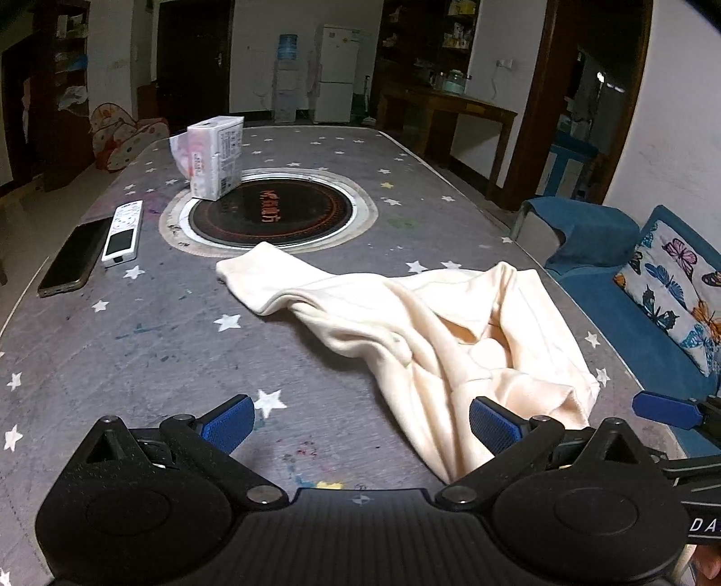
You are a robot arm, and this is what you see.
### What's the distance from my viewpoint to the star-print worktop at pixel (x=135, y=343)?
24.6 centimetres

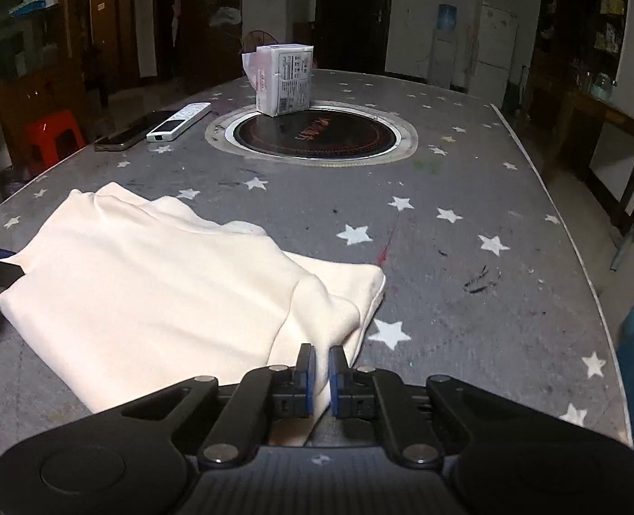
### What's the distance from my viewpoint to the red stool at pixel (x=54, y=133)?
139.6 centimetres

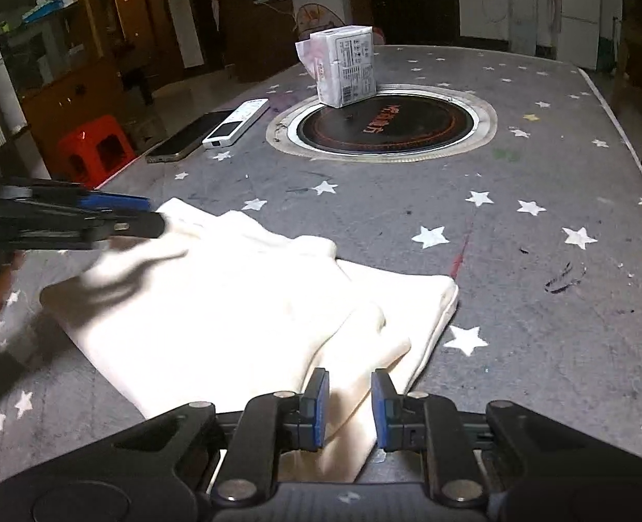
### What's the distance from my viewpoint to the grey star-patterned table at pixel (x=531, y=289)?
22.9 centimetres

